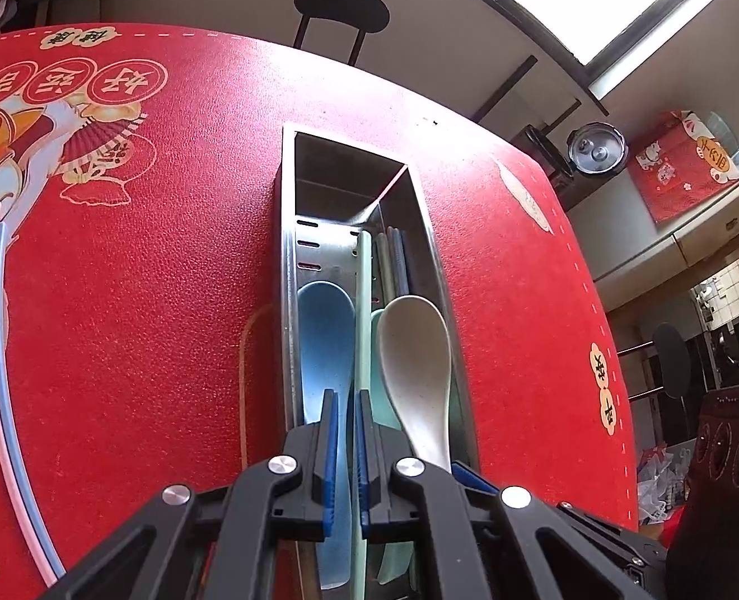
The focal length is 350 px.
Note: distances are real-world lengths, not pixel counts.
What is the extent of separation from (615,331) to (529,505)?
7.916 ft

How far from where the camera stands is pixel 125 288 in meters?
0.14

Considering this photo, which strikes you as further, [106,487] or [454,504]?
[106,487]

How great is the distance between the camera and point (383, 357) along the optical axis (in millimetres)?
157

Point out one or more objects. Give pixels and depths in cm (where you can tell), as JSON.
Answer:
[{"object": "pale green chopstick", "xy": [363, 303], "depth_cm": 16.4}, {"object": "cream spoon", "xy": [415, 353], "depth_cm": 16.1}, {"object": "metal pot", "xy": [598, 150], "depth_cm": 109.3}, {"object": "green spoon", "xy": [378, 375]}, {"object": "blue spoon", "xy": [322, 342], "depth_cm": 16.2}, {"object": "black chair", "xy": [342, 6]}]

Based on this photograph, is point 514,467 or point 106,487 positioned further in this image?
point 514,467

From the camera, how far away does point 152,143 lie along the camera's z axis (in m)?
0.18

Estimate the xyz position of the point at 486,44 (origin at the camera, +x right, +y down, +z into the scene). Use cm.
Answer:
(42.7, -89.5, 91.4)

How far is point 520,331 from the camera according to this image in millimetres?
284

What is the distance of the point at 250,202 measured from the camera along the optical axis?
20.1 centimetres

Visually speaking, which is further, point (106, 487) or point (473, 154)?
point (473, 154)

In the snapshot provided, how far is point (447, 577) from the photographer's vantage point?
0.151ft

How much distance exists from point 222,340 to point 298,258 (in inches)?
2.67

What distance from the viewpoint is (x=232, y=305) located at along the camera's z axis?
6.61 inches

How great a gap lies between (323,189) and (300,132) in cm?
5.1

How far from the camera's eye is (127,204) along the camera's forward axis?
6.20 inches

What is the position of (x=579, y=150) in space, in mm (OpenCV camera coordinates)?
(890, -628, 1151)

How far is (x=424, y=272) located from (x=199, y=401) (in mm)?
142
